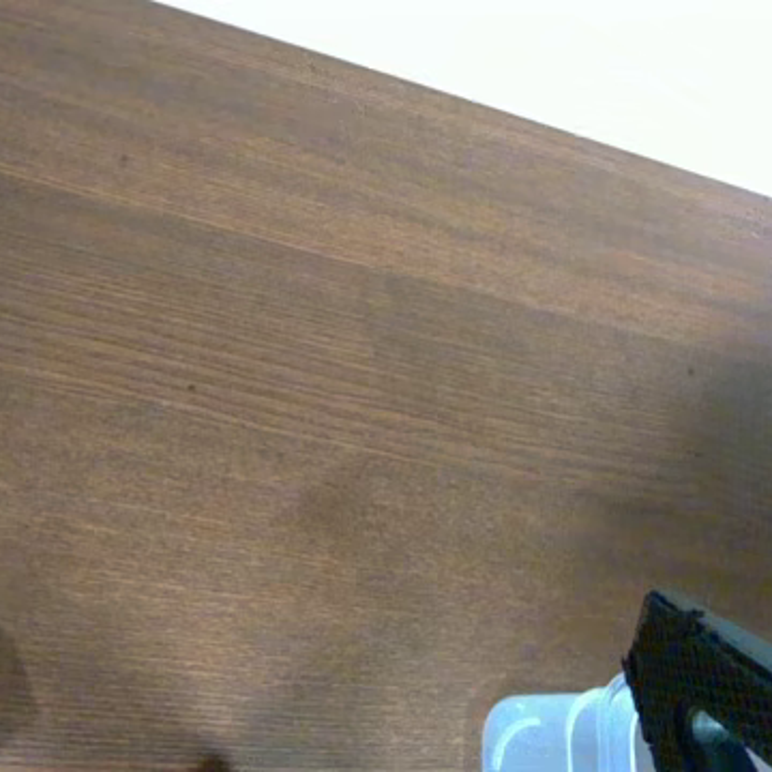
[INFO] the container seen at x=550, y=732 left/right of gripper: Right.
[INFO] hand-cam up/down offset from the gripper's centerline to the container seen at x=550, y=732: Down by 0.200 m.
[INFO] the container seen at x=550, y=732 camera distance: 0.307 m.
